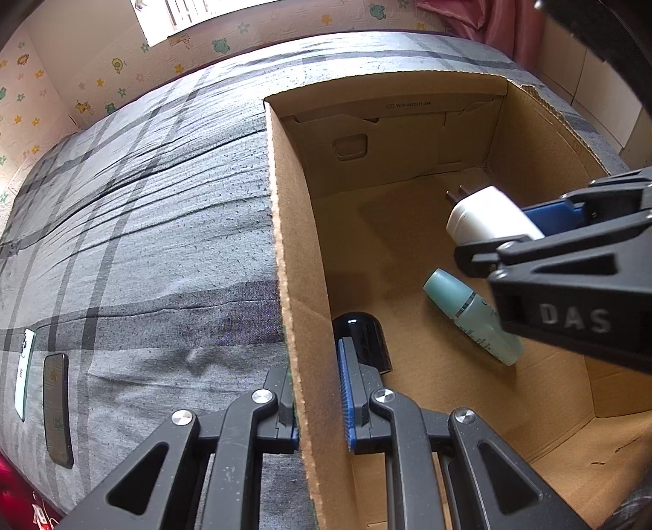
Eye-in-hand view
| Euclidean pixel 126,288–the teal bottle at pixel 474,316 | 0.329 metres |
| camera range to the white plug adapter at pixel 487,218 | 0.117 metres |
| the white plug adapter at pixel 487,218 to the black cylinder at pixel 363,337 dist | 0.098 metres |
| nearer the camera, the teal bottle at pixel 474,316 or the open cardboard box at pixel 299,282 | the open cardboard box |
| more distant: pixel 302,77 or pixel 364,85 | pixel 302,77 |
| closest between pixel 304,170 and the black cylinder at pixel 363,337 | the black cylinder at pixel 363,337 |
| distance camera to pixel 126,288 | 0.230 metres |
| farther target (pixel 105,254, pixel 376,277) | pixel 105,254 |
